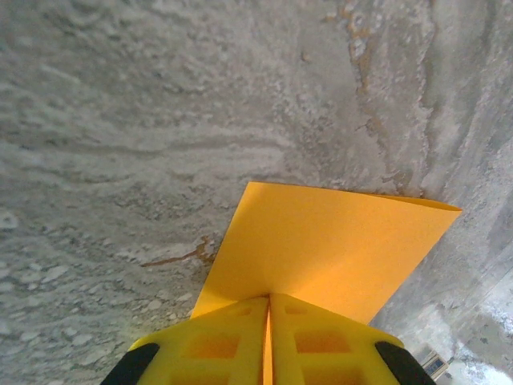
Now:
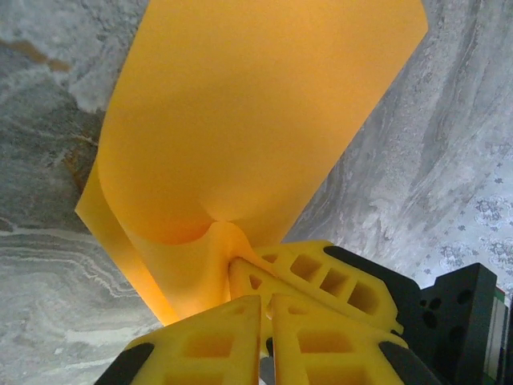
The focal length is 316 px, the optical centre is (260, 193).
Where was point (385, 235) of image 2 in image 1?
[453, 306]
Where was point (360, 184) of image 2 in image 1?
[406, 301]
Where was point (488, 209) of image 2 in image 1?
out of view
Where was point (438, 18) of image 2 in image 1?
[484, 171]
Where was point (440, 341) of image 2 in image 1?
out of view
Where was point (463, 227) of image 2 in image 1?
out of view
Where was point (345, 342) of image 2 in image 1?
on the gripper
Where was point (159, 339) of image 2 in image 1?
on the gripper
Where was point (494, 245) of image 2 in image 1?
out of view
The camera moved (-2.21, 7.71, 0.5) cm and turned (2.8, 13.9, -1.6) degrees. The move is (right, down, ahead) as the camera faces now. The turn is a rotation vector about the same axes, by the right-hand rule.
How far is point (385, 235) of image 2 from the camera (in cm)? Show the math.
In image 1: (453, 306)
Lens distortion: small
With the camera's turn undone = (453, 306) rotated by (-2.8, -13.9, 1.6) degrees = (359, 315)
Parallax in y = 315 - 235 = 80 px
Pixels from centre = 315 - 193 = 122 px
Depth = (focal length * move down - pixels from centre * move ahead) / parallax = (316 * 7.71 - 122 * 0.5) / 80 = (2436.36 - 61) / 80 = 2375.36 / 80 = 29.7 cm
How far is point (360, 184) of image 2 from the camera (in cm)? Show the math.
In image 1: (406, 301)
Lens distortion: small
With the camera's turn undone = (406, 301) rotated by (-2.8, -13.9, 1.6) degrees = (320, 312)
Parallax in y = 312 - 184 = 128 px
Pixels from centre = 312 - 193 = 119 px
Depth = (focal length * move down - pixels from centre * move ahead) / parallax = (316 * 7.71 - 119 * 0.5) / 128 = (2436.36 - 59.5) / 128 = 2376.86 / 128 = 18.6 cm
